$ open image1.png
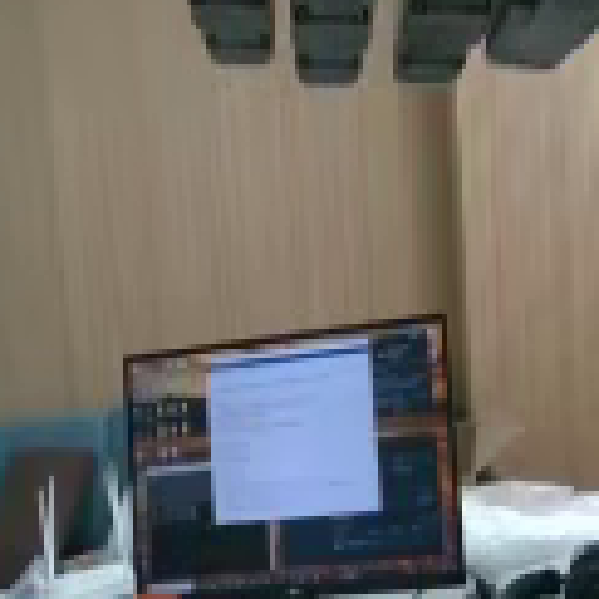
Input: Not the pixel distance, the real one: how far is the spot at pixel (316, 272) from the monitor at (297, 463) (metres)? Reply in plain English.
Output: The segment joining the spot at pixel (316, 272) and the monitor at (297, 463) has a length of 1.72m.
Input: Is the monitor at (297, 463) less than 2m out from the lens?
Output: Yes.
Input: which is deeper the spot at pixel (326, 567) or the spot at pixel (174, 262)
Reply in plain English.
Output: Of the spot at pixel (326, 567) and the spot at pixel (174, 262), the camera is farther from the spot at pixel (174, 262).
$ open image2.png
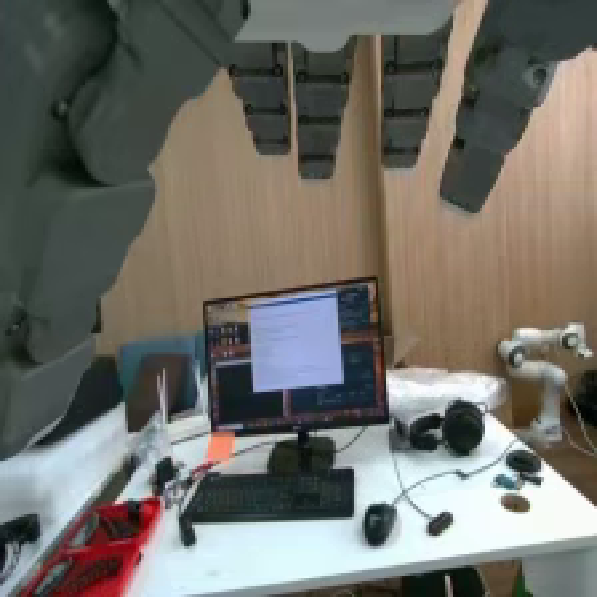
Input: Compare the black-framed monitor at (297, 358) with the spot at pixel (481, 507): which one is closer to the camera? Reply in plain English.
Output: Looking at the black-framed monitor at (297, 358) and the spot at pixel (481, 507), the camera sits closer to the spot at pixel (481, 507).
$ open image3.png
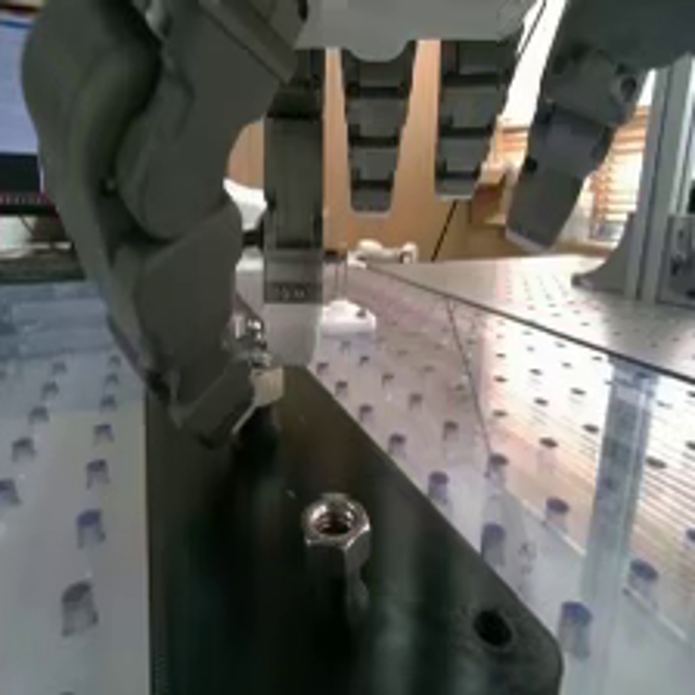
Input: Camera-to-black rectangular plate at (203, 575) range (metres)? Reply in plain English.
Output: The black rectangular plate at (203, 575) appears at a camera distance of 0.09m.
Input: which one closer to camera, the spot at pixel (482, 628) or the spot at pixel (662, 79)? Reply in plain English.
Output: When the spot at pixel (482, 628) and the spot at pixel (662, 79) are compared by distance to the camera, the closer is the spot at pixel (482, 628).
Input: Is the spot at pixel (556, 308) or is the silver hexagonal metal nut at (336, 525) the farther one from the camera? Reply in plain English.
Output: As for the spot at pixel (556, 308) and the silver hexagonal metal nut at (336, 525), the farther away is the spot at pixel (556, 308).
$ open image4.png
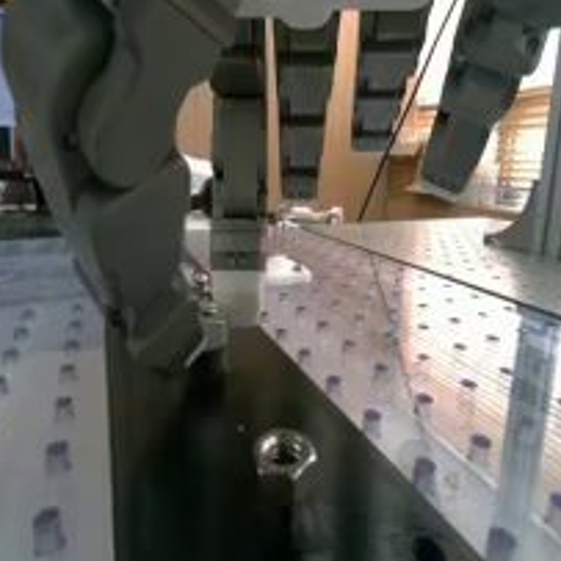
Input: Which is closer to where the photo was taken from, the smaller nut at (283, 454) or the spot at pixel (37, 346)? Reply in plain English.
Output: Measured from the camera, the closer of the smaller nut at (283, 454) and the spot at pixel (37, 346) is the smaller nut at (283, 454).
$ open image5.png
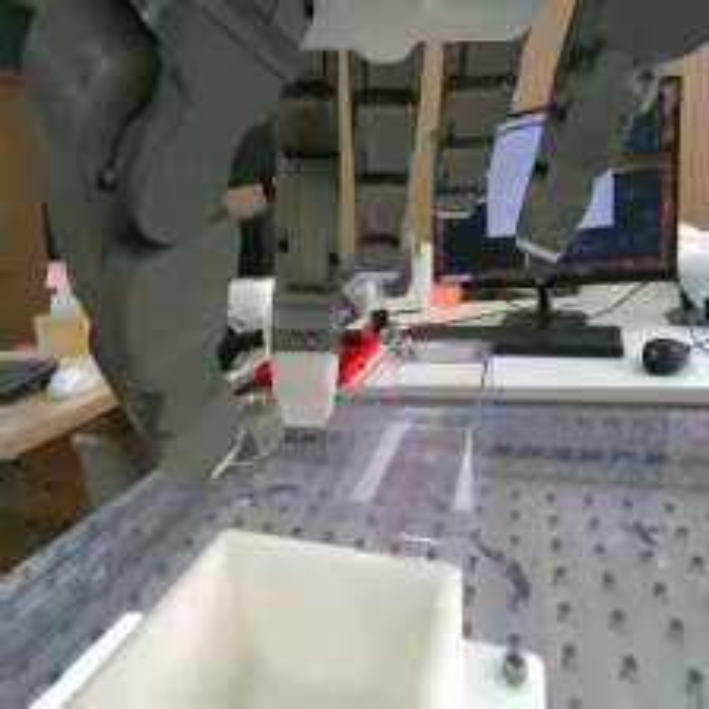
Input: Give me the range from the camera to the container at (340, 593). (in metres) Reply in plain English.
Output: The container at (340, 593) sits 0.18m from the camera.
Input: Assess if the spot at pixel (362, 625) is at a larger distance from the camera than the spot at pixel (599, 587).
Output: No.
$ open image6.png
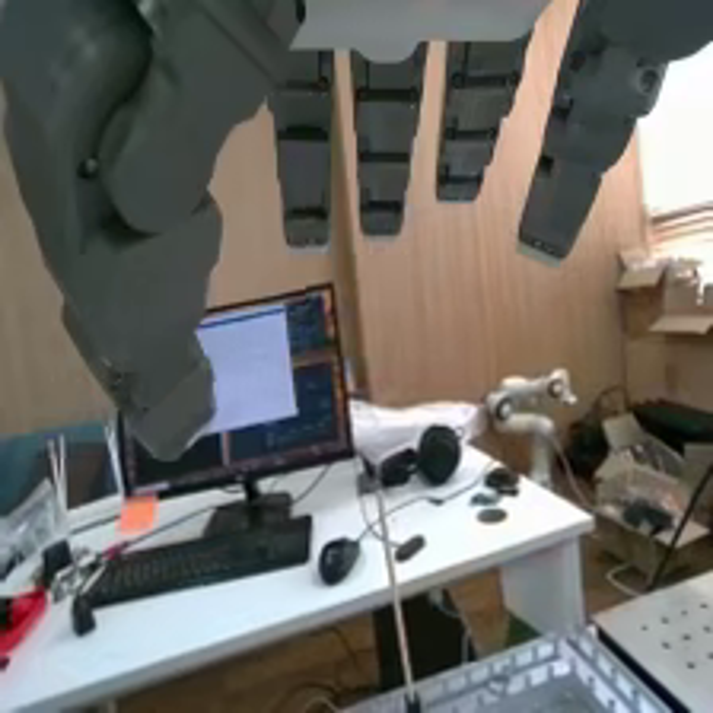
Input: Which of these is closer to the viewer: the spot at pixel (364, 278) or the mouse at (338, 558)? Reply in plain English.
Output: The nearer to the camera, of the spot at pixel (364, 278) and the mouse at (338, 558), is the mouse at (338, 558).
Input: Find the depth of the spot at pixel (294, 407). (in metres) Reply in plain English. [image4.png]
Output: From the lens, the spot at pixel (294, 407) is about 0.12m away.
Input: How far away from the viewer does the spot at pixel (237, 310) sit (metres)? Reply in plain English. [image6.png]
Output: The distance from the camera to the spot at pixel (237, 310) is 1.05m.
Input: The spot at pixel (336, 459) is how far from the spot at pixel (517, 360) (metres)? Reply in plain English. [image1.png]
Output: The direct distance between the spot at pixel (517, 360) and the spot at pixel (336, 459) works out to 1.71m.
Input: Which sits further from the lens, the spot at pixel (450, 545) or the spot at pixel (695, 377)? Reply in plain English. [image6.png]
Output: Comparing how far the spot at pixel (695, 377) and the spot at pixel (450, 545) are from the camera, the farther is the spot at pixel (695, 377).
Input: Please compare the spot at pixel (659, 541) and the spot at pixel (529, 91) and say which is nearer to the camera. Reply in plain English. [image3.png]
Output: Of the spot at pixel (659, 541) and the spot at pixel (529, 91), the one in front from the camera's view is the spot at pixel (659, 541).
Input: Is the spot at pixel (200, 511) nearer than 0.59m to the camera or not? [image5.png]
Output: Yes.
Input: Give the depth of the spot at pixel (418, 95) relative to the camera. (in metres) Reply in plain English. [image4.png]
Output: The spot at pixel (418, 95) is at a depth of 3.41m.
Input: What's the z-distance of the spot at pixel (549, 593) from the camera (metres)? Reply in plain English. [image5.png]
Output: The spot at pixel (549, 593) appears at a camera distance of 0.23m.
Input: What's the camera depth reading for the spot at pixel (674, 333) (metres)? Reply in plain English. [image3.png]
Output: The spot at pixel (674, 333) appears at a camera distance of 0.29m.
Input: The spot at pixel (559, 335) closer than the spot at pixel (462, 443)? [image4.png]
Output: No.
